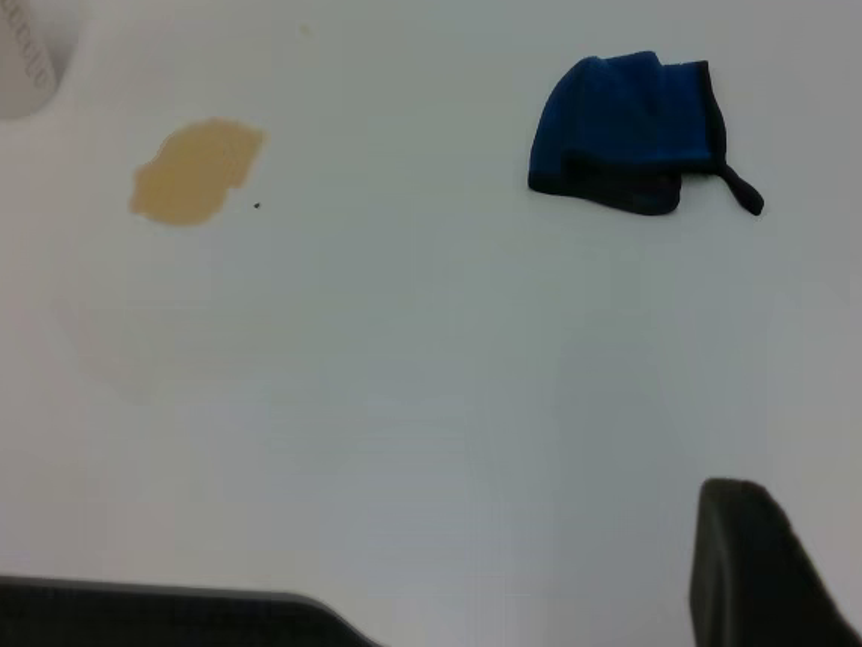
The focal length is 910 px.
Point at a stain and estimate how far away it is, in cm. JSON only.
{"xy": [196, 172], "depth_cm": 62.3}
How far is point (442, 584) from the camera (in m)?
0.470
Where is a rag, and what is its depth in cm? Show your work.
Position in the image: (623, 134)
Opposite edges: (535, 133), (725, 133)
Span in the image = 725 − 535 = 190 px
True span ≈ 12.7 cm
Distance from the camera = focal length × true span / span in the image = 910 × 12.7 / 190 = 60.8 cm
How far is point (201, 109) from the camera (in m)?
0.654
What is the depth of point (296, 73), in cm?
67.0
